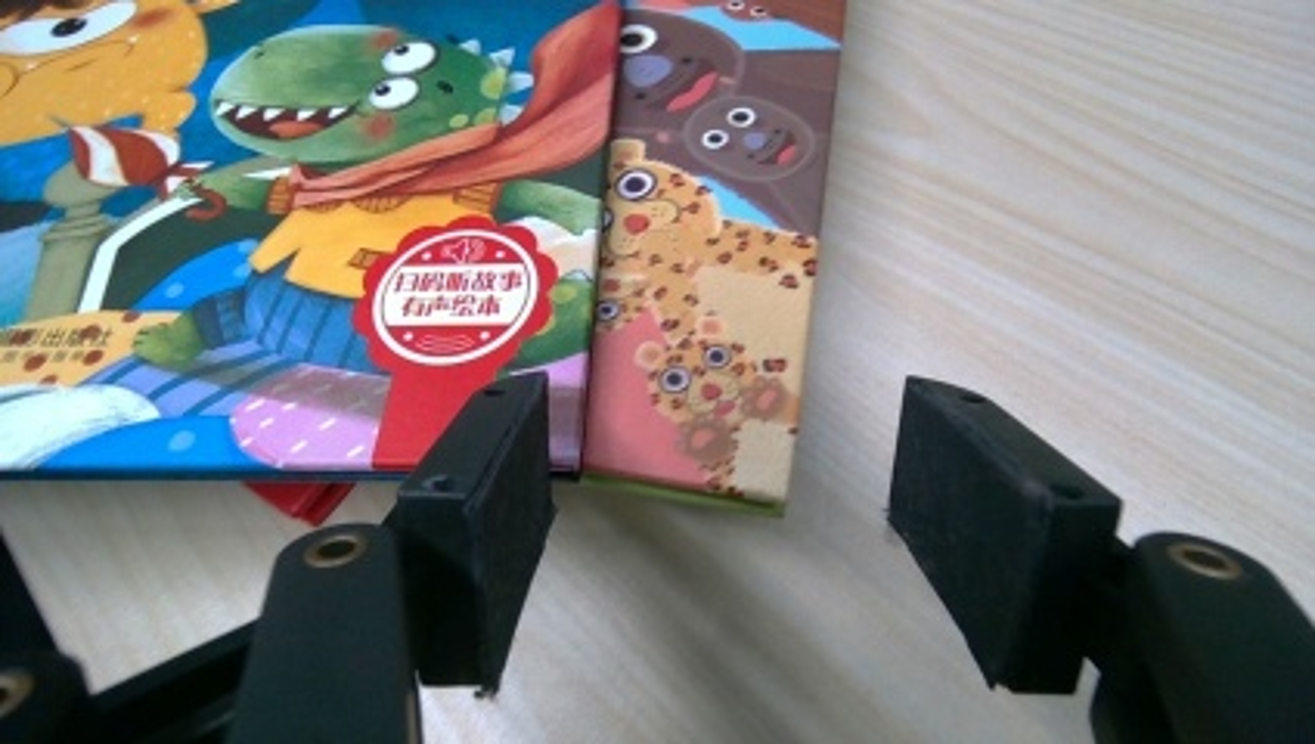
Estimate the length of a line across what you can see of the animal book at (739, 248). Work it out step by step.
Actual size ≈ 4.3 cm
Endpoints: (603, 234), (815, 257)
Size in pixels = sqrt((815 - 603)^2 + (257 - 234)^2) = 213 px
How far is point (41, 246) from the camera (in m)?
0.131
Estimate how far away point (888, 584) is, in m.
0.131
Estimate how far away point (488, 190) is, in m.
0.131
